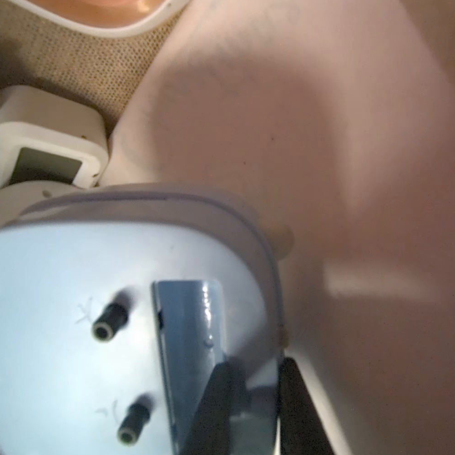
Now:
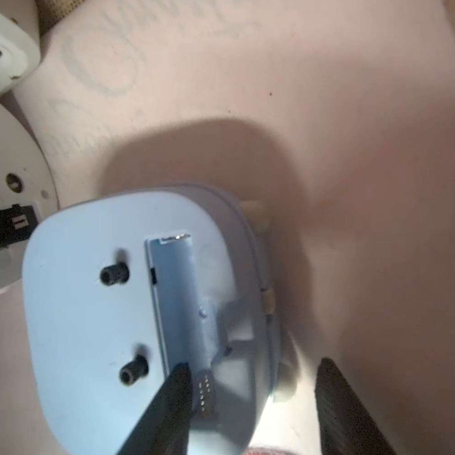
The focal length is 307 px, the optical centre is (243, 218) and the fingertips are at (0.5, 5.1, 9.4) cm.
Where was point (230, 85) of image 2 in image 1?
[241, 139]
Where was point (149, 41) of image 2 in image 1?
[174, 120]
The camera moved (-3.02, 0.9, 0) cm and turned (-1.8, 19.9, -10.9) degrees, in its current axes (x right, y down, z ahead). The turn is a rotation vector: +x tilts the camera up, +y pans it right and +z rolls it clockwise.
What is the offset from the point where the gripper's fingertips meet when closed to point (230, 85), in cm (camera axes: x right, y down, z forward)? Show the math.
In image 1: (241, 139)
Lens distortion: small
Without the rotation = (241, 139) rotated by (1.8, -19.9, 10.9) degrees = (147, 114)
Shift in x = 147 - 230 = -83 px
Pixels from centre = 147 - 243 = -96 px
Depth = (focal length * move right - pixels from centre * move ahead) / shift = (307 * (-3.02) - (-96) * 0) / (-83) = (-927.14 - 0) / (-83) = -927.14 / (-83) = 11.2 cm
Right of the camera ≈ -0.5 cm
Down from the camera ≈ -4.5 cm
From the fingertips = (right, down, depth) - fingertips = (-0.5, -4.5, 11.2) - (0.5, 5.1, 9.4) = (-1.0, -9.6, 1.8) cm
Would closing now pinch that exact spot? no
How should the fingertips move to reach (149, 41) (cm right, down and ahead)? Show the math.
In image 1: (174, 120)
Lens distortion: small
Without the rotation = (174, 120) rotated by (1.8, -19.9, 10.9) degrees = (72, 70)
Shift in x = 72 - 149 = -77 px
Pixels from centre = 72 - 243 = -171 px
Depth = (focal length * move right - pixels from centre * move ahead) / shift = (307 * (-3.02) - (-171) * 0) / (-77) = (-927.14 - 0) / (-77) = -927.14 / (-77) = 12.0 cm
Right of the camera ≈ -3.7 cm
Down from the camera ≈ -6.5 cm
From the fingertips = (right, down, depth) - fingertips = (-3.7, -6.5, 12.0) - (0.5, 5.1, 9.4) = (-4.2, -11.6, 2.6) cm
Would closing now pinch that exact spot? no
